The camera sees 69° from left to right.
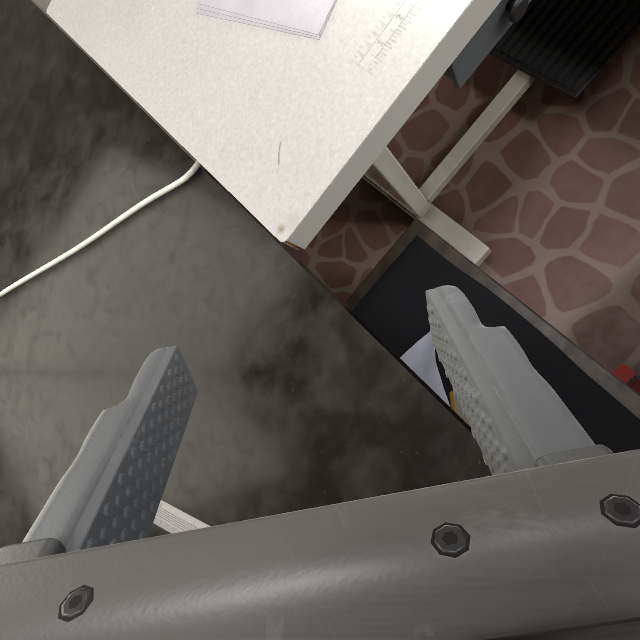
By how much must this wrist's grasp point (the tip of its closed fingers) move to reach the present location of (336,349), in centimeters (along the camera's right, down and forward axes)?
(2.1, 2.1, 29.9)

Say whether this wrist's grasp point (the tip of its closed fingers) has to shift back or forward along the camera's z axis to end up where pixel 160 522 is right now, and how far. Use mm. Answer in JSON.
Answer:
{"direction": "forward", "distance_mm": 375}

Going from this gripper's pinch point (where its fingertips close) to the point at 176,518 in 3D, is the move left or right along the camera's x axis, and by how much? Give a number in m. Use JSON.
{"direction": "left", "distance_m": 0.155}

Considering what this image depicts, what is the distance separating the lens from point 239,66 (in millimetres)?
483

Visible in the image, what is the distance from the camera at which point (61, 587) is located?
2.58 inches

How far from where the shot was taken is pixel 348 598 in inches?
2.15

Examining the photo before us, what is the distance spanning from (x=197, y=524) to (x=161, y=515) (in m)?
0.05

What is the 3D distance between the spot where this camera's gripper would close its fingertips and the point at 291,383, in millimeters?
324

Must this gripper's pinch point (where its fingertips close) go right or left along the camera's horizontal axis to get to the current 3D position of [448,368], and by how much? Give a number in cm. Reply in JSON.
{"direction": "right", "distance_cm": 4.1}

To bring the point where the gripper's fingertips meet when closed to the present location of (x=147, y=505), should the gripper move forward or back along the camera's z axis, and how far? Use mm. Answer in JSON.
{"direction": "back", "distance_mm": 40}

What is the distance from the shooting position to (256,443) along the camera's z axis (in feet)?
1.59

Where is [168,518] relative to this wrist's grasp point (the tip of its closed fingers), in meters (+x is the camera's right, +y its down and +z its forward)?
(-0.166, 0.215, 0.369)

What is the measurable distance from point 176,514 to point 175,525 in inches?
0.47

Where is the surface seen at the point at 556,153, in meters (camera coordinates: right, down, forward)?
(0.529, -0.372, 1.042)

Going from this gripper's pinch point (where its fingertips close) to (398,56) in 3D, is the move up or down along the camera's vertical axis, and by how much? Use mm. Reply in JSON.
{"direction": "up", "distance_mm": 236}

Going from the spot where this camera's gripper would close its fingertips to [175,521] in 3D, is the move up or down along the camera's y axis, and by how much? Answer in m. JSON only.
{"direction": "down", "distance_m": 0.217}

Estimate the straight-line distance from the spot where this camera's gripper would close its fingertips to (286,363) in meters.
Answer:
0.33

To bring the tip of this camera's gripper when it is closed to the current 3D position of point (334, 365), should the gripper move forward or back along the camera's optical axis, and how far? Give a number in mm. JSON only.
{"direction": "forward", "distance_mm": 298}

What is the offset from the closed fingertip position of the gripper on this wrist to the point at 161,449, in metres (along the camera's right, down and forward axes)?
(-0.039, 0.028, -0.027)

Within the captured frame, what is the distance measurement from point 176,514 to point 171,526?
0.01 m
